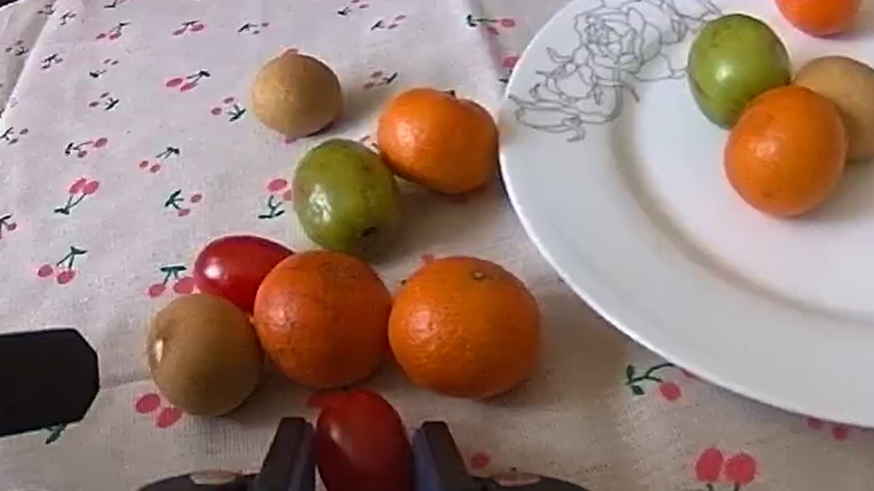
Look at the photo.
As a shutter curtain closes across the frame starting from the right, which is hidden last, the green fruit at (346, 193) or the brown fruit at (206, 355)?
the brown fruit
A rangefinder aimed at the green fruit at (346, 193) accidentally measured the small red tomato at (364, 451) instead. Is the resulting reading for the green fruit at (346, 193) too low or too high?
too low
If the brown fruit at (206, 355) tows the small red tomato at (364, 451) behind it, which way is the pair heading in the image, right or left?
left
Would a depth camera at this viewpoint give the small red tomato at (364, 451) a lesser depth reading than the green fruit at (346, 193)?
yes
